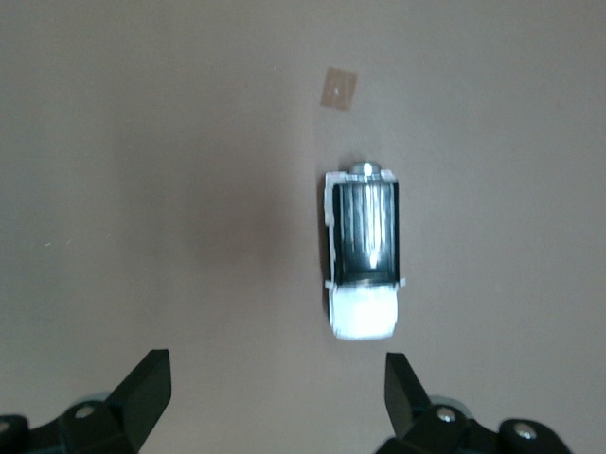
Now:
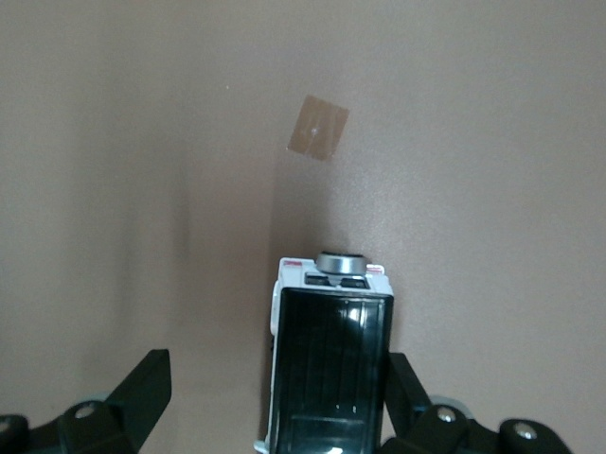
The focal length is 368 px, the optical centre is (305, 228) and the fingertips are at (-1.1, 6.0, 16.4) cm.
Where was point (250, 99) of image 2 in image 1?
[291, 75]
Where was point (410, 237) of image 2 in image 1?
[407, 154]
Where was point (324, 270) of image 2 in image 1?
[355, 173]
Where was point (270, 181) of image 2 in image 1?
[310, 128]
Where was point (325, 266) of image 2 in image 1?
[355, 171]
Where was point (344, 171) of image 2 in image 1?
[358, 116]
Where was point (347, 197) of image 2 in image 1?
[363, 133]
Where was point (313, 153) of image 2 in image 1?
[337, 106]
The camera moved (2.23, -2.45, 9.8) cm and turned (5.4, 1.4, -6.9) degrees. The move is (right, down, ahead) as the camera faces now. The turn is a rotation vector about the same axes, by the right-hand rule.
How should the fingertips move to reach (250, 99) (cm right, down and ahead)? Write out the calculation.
Match in image 1: (291, 75)
Lens distortion: small
With the camera's turn undone = (291, 75) rotated by (-5.4, -1.4, 6.9) degrees = (298, 113)
Disparity in x = 298 - 250 = 48 px
Pixels from centre = 298 - 305 = -7 px
Depth = (focal length * move right - pixels from centre * move ahead) / disparity = (368 * 2.23 - (-7) * 9.8) / 48 = (820.64 - (-68.6)) / 48 = 889.24 / 48 = 18.5 cm
Right of the camera = (x - centre x) * depth / focal length = (250 - 305) * 18.5 / 368 = -2.8 cm
Down from the camera = (y - centre y) * depth / focal length = (99 - 228) * 18.5 / 368 = -6.5 cm
From the fingertips = (right, down, depth) - fingertips = (-2.8, -6.5, 18.5) - (-1.1, 6.0, 16.4) = (-1.7, -12.5, 2.1) cm
Between the fingers? no
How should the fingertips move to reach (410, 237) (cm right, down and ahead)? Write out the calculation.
Match in image 1: (407, 154)
Lens distortion: small
With the camera's turn undone = (407, 154) rotated by (-5.4, -1.4, 6.9) degrees = (402, 202)
Disparity in y = 202 - 237 = -35 px
Pixels from centre = 202 - 228 = -26 px
Depth = (focal length * move down - pixels from centre * move ahead) / disparity = (368 * (-2.45) - (-26) * 9.8) / (-35) = (-901.6 - (-254.8)) / (-35) = -646.8 / (-35) = 18.5 cm
Right of the camera = (x - centre x) * depth / focal length = (410 - 305) * 18.5 / 368 = 5.3 cm
Down from the camera = (y - centre y) * depth / focal length = (237 - 228) * 18.5 / 368 = 0.5 cm
From the fingertips = (right, down, depth) - fingertips = (5.3, 0.5, 18.5) - (-1.1, 6.0, 16.4) = (6.4, -5.5, 2.1) cm
Between the fingers? no
